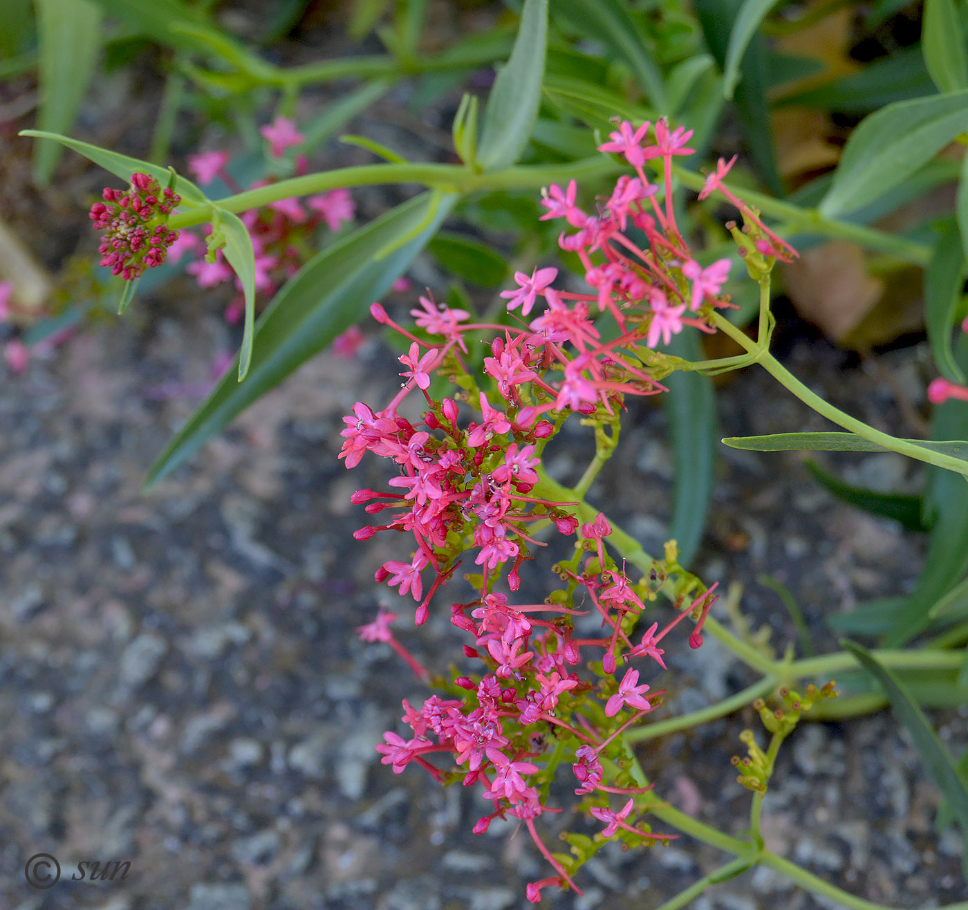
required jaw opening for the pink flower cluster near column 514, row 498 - 4 centimetres
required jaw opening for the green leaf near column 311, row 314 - 1 centimetre
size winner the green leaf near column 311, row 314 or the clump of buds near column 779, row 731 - The green leaf
